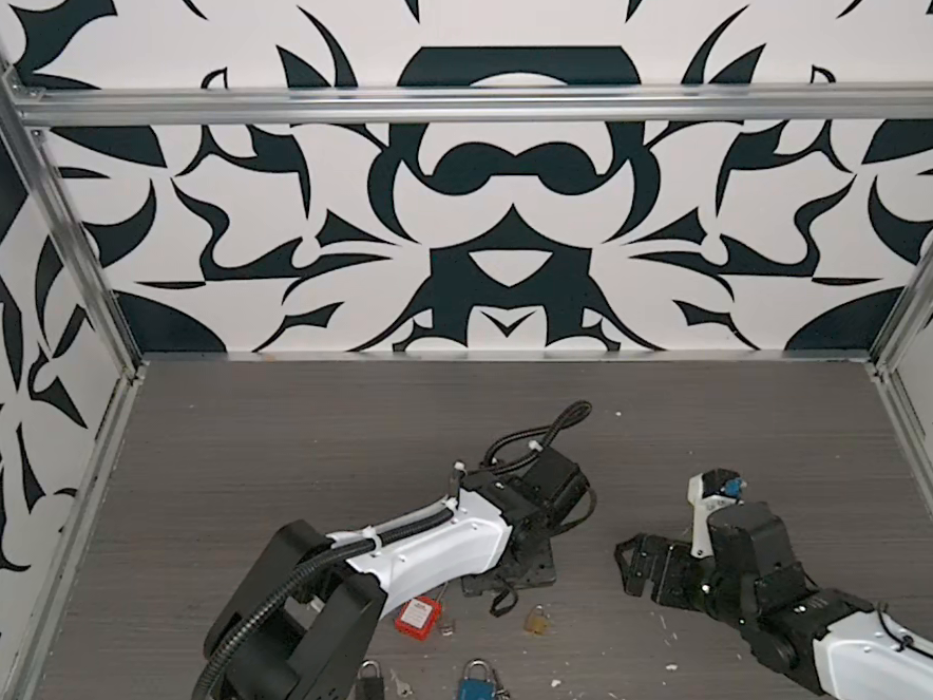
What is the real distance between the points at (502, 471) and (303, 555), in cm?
27.2
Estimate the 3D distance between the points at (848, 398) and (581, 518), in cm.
64.6
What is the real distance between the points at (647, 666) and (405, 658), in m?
0.281
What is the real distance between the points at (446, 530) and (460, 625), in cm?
35.7
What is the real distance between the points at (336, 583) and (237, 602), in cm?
7.9
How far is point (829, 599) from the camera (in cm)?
66.9
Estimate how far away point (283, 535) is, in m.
0.559
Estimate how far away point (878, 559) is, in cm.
102.1
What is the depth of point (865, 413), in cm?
122.1
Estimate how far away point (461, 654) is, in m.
0.938
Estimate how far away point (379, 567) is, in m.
0.558
